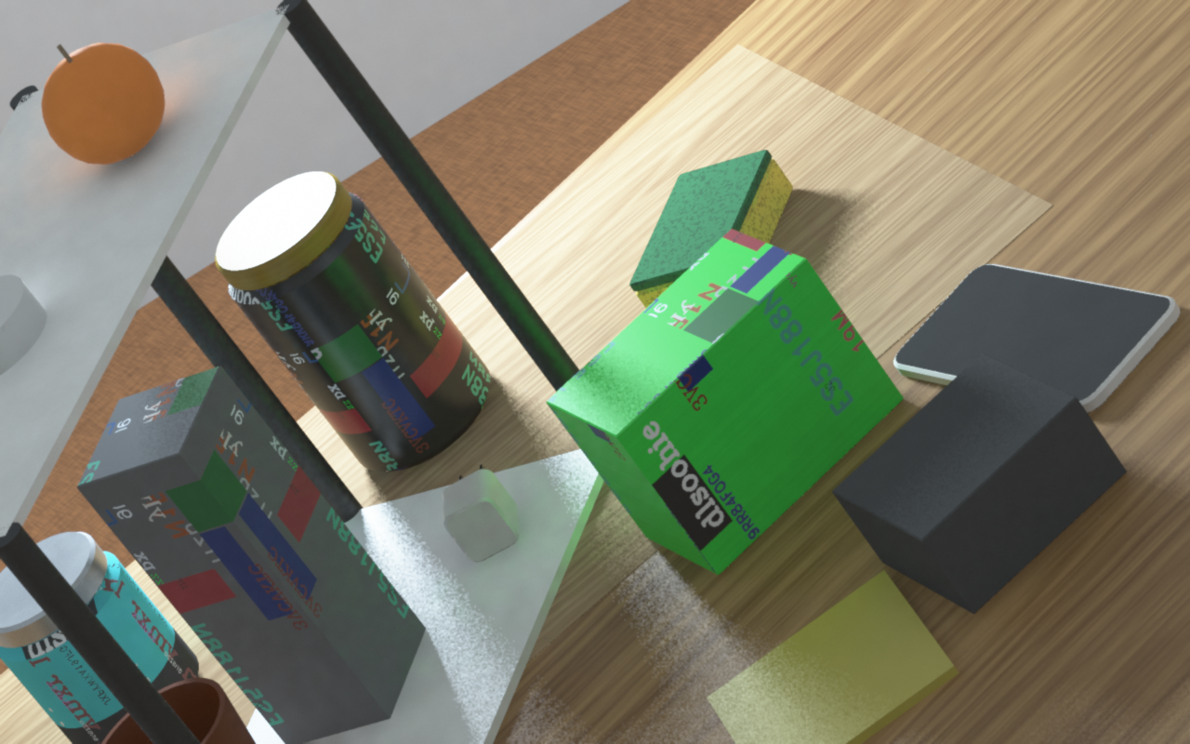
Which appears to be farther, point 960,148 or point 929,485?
point 960,148

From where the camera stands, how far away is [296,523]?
2611mm

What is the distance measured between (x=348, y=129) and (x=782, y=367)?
8.937 feet

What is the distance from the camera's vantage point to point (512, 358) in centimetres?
286.1

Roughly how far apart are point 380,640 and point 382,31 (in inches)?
102.84

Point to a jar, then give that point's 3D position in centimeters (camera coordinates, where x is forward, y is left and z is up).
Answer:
[59,661], at (272.7, 28.0, -15.2)

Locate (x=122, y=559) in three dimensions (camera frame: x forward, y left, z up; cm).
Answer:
(493.3, 44.8, -17.7)

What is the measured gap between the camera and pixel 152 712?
2.359m

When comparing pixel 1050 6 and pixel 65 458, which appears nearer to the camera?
pixel 1050 6

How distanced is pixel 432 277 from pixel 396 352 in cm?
222.7

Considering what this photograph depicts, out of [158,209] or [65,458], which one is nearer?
[158,209]

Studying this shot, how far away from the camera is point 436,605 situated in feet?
8.839

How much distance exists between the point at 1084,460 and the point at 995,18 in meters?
0.477

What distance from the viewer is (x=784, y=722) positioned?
2.439 metres

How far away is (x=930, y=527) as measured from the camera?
240.8cm

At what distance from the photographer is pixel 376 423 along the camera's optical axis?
2.808 m

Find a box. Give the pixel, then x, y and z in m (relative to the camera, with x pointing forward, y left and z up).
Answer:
(979, 482), at (2.414, -0.178, -0.051)

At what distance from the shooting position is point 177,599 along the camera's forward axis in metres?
2.615

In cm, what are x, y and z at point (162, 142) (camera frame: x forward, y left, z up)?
(253.8, 21.1, 11.2)
